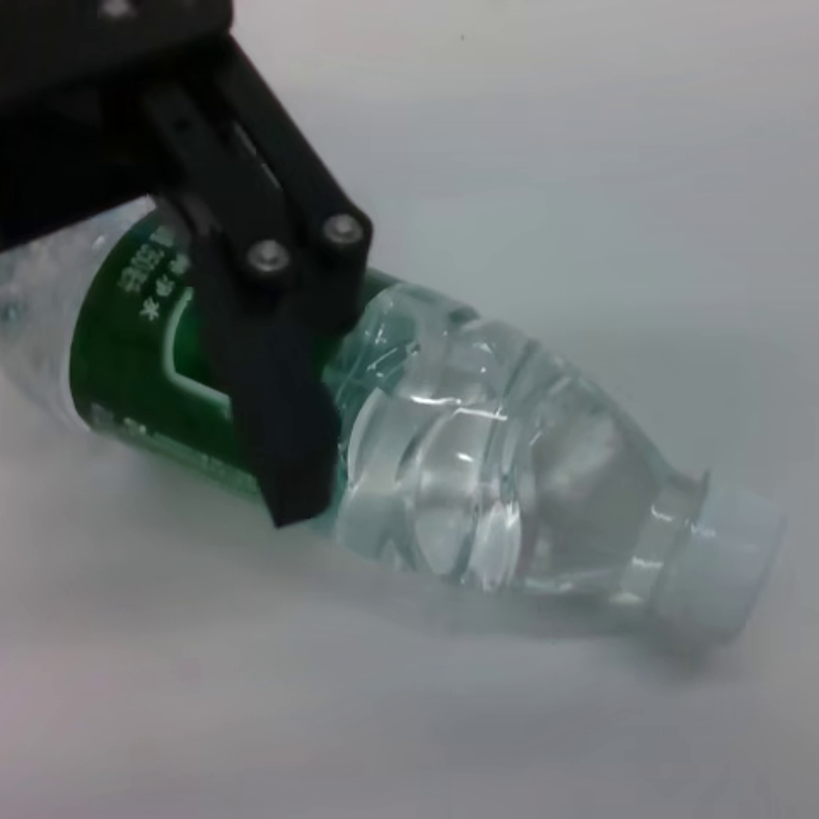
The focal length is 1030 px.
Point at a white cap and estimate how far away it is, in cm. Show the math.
Position in the image: (708, 587)
Edges: (677, 549), (761, 587)
Size in the image = sqrt((761 - 677)**2 + (587 - 549)**2) = 92 px
True size ~ 1.8 cm
Distance from the camera = focal length * true size / size in the image = 1030 * 1.8 / 92 = 20.2 cm
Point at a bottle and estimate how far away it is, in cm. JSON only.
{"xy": [497, 476], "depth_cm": 20.6}
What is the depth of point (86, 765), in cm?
21.0
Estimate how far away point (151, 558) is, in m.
0.238
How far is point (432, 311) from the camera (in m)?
0.217
